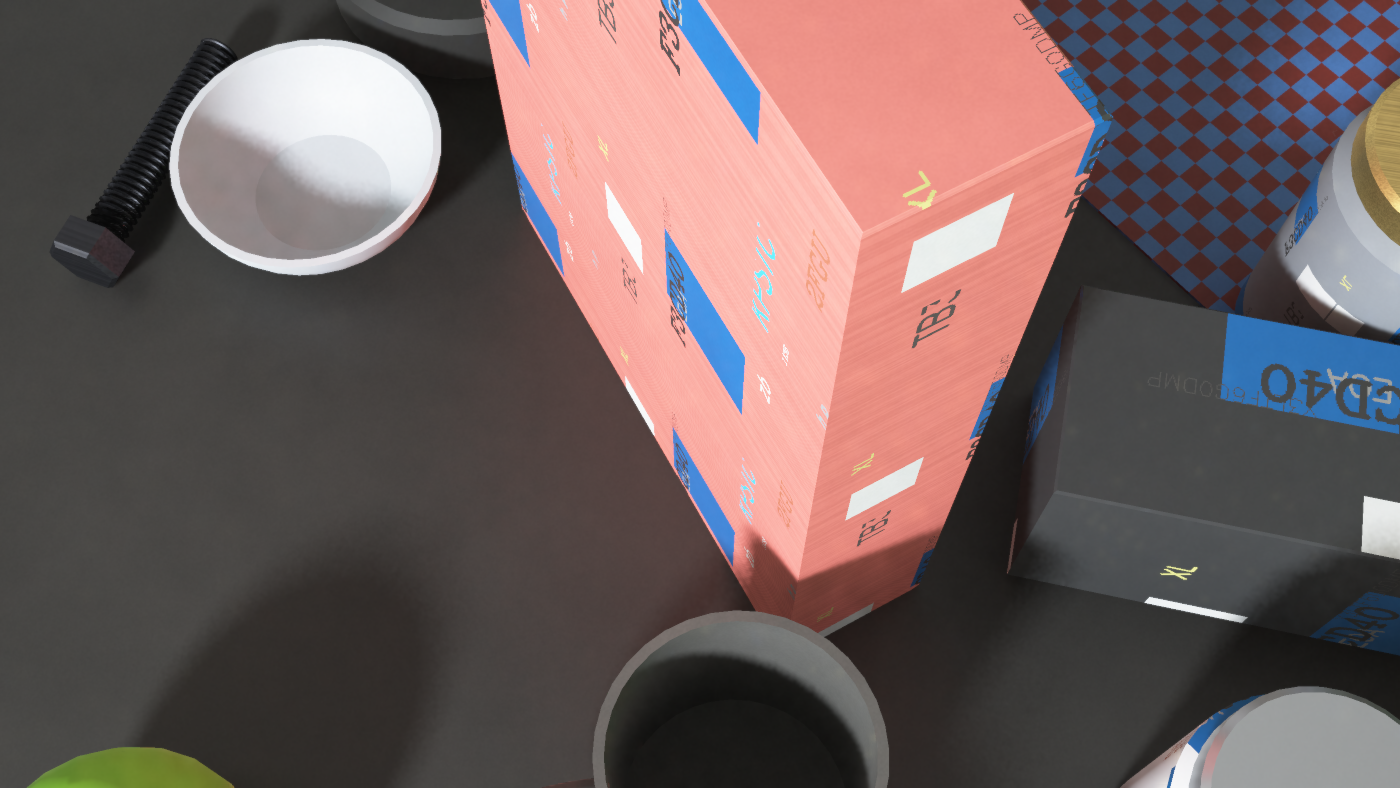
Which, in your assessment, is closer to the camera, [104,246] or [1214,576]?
[1214,576]

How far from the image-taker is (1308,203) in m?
0.490

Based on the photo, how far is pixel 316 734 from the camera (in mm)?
504

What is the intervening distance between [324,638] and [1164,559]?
272mm

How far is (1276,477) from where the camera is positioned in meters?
0.456

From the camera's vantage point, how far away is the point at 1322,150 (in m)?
0.595

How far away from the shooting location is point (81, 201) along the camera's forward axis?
58.7cm

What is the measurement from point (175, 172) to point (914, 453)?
306 millimetres

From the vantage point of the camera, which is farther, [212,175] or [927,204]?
[212,175]

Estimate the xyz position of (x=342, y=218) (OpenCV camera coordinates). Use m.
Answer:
(-0.133, -0.065, 0.580)

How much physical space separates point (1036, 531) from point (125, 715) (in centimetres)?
29.8

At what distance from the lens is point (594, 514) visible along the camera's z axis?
0.535 m

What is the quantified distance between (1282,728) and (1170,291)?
0.221 meters

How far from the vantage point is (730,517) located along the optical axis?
1.594 feet

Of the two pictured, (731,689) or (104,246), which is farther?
(104,246)

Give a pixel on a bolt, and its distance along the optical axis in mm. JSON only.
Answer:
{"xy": [135, 179], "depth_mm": 569}

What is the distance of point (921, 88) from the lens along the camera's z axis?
0.278 meters

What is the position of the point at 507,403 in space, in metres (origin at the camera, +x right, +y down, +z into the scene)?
(-0.068, 0.003, 0.553)
